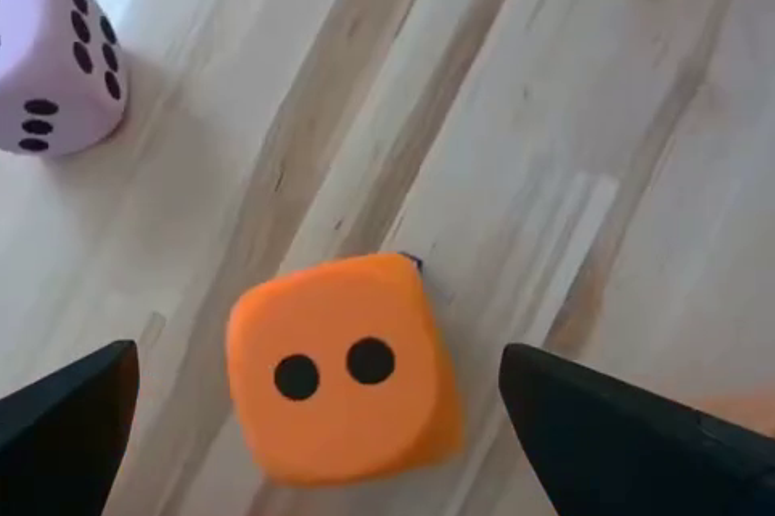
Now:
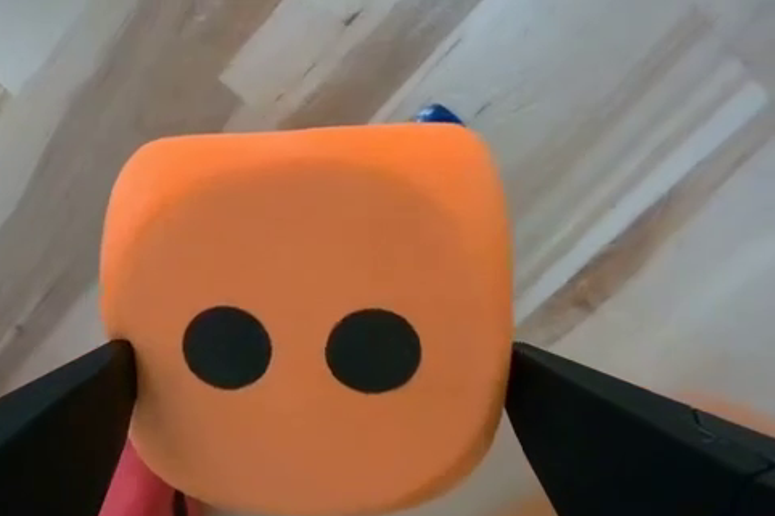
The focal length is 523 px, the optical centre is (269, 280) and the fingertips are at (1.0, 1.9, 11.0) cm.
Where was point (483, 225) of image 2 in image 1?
[407, 286]
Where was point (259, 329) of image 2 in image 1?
[311, 362]
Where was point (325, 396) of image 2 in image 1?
[351, 391]
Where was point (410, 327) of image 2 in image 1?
[385, 342]
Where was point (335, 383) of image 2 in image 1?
[354, 382]
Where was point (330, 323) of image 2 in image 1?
[345, 350]
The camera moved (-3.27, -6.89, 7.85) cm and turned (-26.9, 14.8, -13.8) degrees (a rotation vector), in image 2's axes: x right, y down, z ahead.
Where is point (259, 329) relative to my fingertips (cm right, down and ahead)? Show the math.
Match in image 1: (311, 362)
Lens distortion: small
With the camera's turn undone = (311, 362) rotated by (26.9, -14.8, 13.8) degrees = (182, 101)
Shift in y = 101 - 329 = -228 px
Pixels from centre = 101 - 280 = -179 px
Depth = (focal length · move down - pixels from centre · move ahead) / shift = (523 · (-6.89) - (-179) · 7.85) / (-228) = (-3603.47 - (-1405.15)) / (-228) = -2198.32 / (-228) = 9.6 cm
Right of the camera = (x - centre x) · depth / focal length = (259 - 269) · 9.6 / 523 = -0.2 cm
Down from the camera = (y - centre y) · depth / focal length = (329 - 280) · 9.6 / 523 = 0.9 cm
Offset = (right, down, depth) - fingertips = (-0.2, 0.9, 9.6) - (1.0, 1.9, 11.0) = (-1.2, -1.0, -1.4) cm
Would the fingertips close on that exact spot? maybe
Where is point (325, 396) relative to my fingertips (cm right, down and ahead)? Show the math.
Match in image 1: (351, 391)
Lens distortion: small
With the camera's turn undone = (351, 391) rotated by (26.9, -14.8, 13.8) degrees = (215, 142)
Shift in y = 142 - 396 = -254 px
Pixels from centre = 142 - 280 = -138 px
Depth = (focal length · move down - pixels from centre · move ahead) / shift = (523 · (-6.89) - (-138) · 7.85) / (-254) = (-3603.47 - (-1083.3)) / (-254) = -2520.17 / (-254) = 9.9 cm
Right of the camera = (x - centre x) · depth / focal length = (325 - 269) · 9.9 / 523 = 1.1 cm
Down from the camera = (y - centre y) · depth / focal length = (396 - 280) · 9.9 / 523 = 2.2 cm
Offset = (right, down, depth) - fingertips = (1.1, 2.2, 9.9) - (1.0, 1.9, 11.0) = (0.1, 0.3, -1.1) cm
Would the fingertips close on that exact spot? yes
